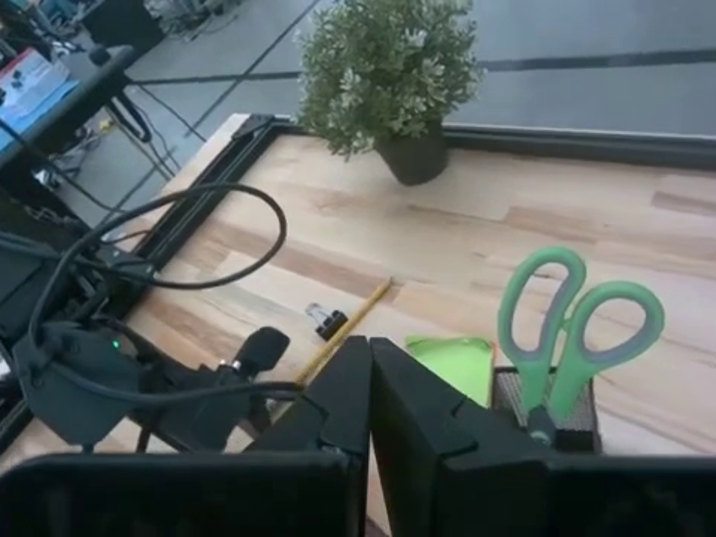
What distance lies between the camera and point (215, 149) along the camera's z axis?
0.856m

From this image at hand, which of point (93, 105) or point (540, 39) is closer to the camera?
point (93, 105)

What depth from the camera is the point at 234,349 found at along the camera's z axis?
53.6 centimetres

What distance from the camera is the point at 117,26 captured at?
4.431 meters

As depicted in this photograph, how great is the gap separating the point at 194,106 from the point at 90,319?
338.7 cm

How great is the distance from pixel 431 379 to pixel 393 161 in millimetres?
501

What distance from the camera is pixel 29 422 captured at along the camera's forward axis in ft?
1.961

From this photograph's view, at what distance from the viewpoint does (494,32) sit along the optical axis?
93.61 inches

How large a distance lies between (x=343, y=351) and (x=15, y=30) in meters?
1.534

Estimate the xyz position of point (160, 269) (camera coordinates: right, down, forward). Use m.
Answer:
(-0.290, 0.001, 0.692)

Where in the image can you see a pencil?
(343, 328)

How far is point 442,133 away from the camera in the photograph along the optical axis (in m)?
0.557

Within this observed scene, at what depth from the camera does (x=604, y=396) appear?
0.365 metres

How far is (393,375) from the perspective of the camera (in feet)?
0.280

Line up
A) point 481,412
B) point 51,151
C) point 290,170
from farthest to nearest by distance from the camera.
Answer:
1. point 51,151
2. point 290,170
3. point 481,412

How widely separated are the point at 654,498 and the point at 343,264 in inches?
20.37

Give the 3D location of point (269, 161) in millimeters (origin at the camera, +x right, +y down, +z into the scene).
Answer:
(-141, -168, 759)

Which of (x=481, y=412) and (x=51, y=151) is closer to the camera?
(x=481, y=412)
